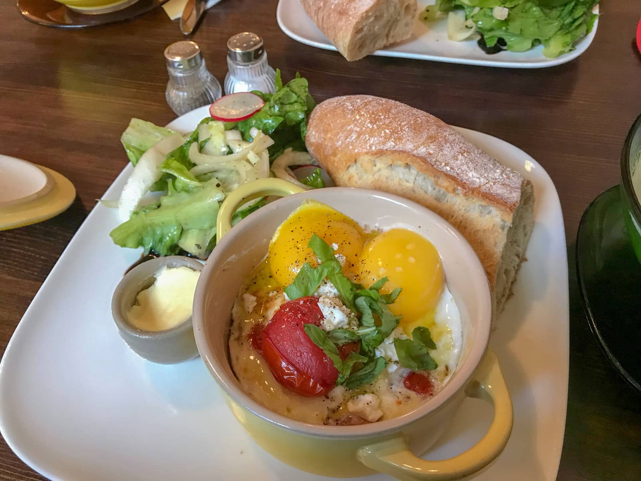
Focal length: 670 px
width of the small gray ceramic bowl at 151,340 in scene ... 4.8 centimetres
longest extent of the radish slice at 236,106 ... 3.5 centimetres
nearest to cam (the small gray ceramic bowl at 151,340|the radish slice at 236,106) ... the small gray ceramic bowl
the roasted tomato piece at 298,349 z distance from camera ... 28.1 centimetres
